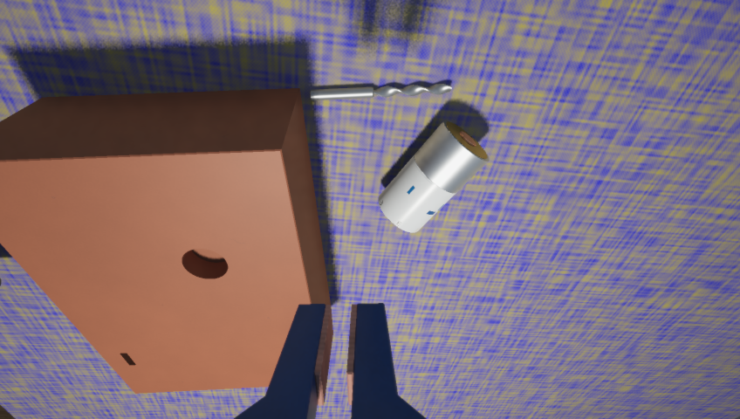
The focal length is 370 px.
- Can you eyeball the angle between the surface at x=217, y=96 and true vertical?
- 0°
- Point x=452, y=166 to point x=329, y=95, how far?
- 75 millimeters
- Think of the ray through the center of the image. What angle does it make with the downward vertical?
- 39°
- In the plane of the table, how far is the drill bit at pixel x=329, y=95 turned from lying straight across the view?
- 2°
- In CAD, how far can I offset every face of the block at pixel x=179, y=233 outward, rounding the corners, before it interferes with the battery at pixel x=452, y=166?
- 40 millimeters
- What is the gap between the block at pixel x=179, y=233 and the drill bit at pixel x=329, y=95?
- 5 millimeters
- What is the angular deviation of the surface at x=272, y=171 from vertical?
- 90°
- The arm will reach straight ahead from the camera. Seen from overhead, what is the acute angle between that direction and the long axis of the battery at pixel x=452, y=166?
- 38°
